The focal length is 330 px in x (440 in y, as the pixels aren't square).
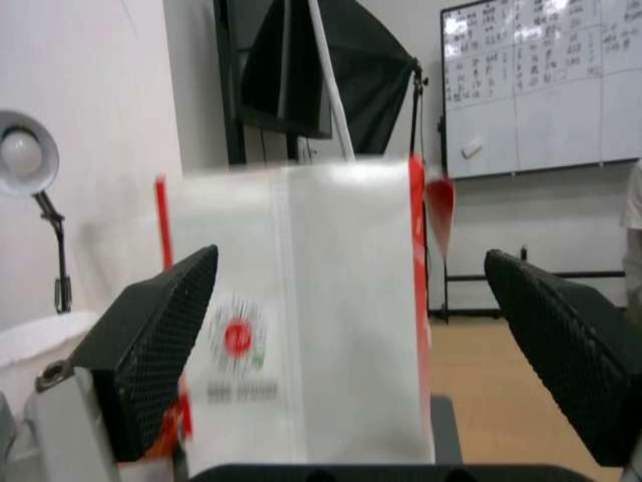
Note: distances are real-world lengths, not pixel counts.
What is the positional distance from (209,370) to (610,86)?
8.743ft

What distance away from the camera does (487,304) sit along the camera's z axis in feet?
8.744

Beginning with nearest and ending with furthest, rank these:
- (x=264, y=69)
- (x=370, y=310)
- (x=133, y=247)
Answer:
(x=370, y=310) < (x=133, y=247) < (x=264, y=69)

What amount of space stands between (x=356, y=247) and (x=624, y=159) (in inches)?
104.01

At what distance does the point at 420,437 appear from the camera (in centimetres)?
21.5

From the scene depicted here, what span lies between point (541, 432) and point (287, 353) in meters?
0.369

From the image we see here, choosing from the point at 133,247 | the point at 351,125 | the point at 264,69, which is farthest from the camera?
the point at 351,125

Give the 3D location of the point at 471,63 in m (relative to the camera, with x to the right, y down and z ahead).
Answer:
(0.985, -0.891, 2.138)

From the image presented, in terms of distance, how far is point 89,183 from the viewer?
0.882m

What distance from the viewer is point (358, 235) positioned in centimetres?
20.8

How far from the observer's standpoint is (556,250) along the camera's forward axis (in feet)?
8.161

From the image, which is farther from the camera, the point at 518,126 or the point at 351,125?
the point at 518,126

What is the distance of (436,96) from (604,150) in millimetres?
1075

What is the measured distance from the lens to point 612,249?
239.9 centimetres

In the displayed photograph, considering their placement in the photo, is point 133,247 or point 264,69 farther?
point 264,69

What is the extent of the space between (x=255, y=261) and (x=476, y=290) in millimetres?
2791

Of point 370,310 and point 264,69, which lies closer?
point 370,310

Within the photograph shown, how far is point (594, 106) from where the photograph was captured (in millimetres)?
2013

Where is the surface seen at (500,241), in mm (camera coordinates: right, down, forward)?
(1416, -6, 2572)

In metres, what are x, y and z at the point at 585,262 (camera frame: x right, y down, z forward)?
(2.004, 0.116, 2.452)

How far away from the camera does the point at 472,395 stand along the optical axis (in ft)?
1.604

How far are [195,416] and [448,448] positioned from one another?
312 mm

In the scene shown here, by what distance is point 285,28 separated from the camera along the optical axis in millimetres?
1085
